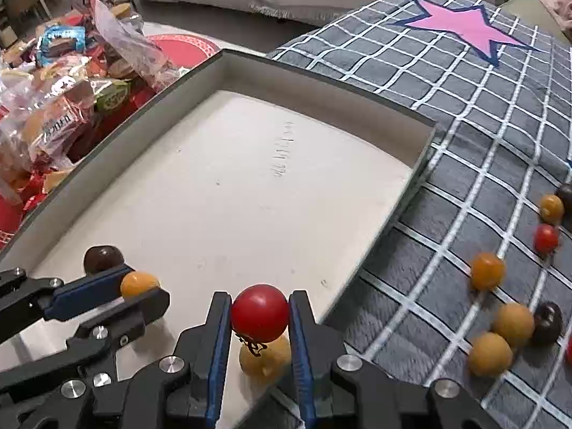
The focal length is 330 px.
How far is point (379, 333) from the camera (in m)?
0.165
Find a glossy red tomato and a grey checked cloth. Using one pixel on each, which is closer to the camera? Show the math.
Glossy red tomato: pixel (261, 309), depth: about 10.8 cm
Grey checked cloth: pixel (412, 278), depth: about 17.9 cm
Comparison: 10.8 < 17.9
Closer to the camera: glossy red tomato
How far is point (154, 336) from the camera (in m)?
0.181
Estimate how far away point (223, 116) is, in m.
0.276
